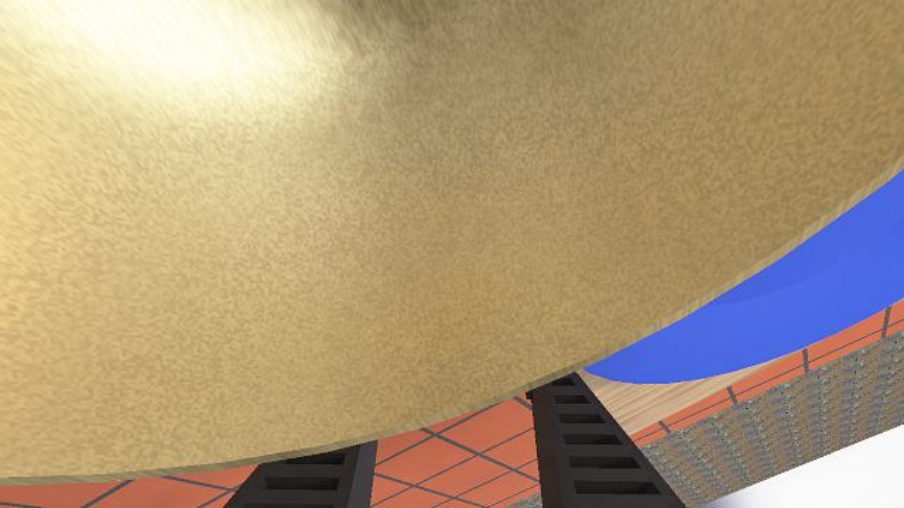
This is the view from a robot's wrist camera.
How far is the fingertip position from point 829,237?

153 mm.

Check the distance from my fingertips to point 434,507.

218 mm.

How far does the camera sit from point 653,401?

287 mm.

